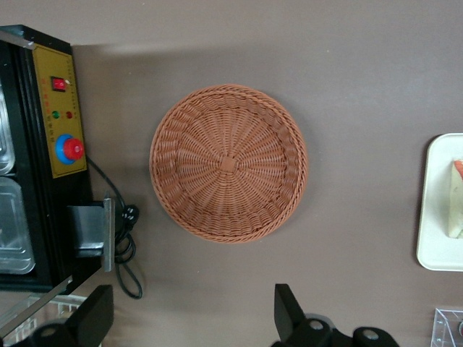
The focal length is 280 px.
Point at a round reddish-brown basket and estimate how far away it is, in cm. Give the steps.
Location: (228, 165)
Edges: (228, 84), (228, 242)
Size in pixels = 242 − 84 = 158 px
True size ≈ 29.0 cm
Distance = focal length × true size / size in pixels = 280 × 29.0 / 158 = 51.4 cm
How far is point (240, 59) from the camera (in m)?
0.523
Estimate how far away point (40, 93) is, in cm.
46.4
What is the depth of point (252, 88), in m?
0.480
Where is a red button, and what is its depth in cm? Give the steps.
Location: (73, 148)
Edges: (73, 138), (73, 160)
Size in pixels = 160 − 138 = 22 px
True size ≈ 4.1 cm
Distance = focal length × true size / size in pixels = 280 × 4.1 / 22 = 52.2 cm
